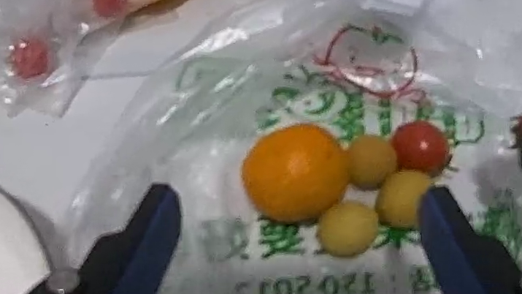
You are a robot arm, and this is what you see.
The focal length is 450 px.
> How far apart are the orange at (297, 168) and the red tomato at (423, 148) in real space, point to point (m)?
About 0.06 meters.
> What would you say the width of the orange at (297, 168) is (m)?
About 0.04 meters.
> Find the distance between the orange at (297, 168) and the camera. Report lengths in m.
About 0.17 meters.
